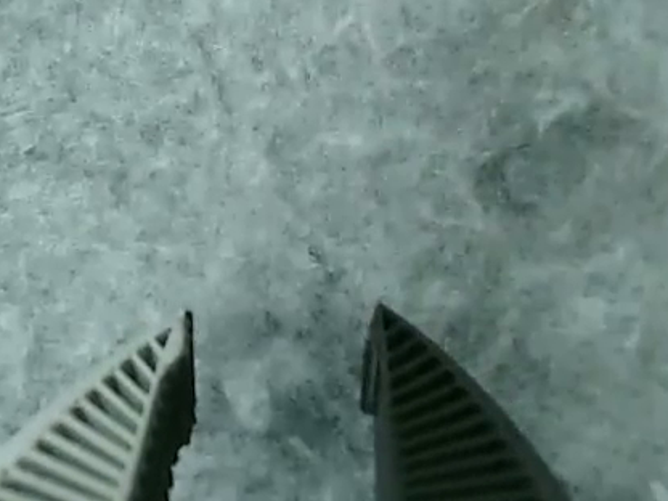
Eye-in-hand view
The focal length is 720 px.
the surface at 73,105 depth (from camera)	6 inches
d(the surface at 440,58, the surface at 92,500)	4 inches
the surface at 138,304 distance from the surface at 73,105	2 inches
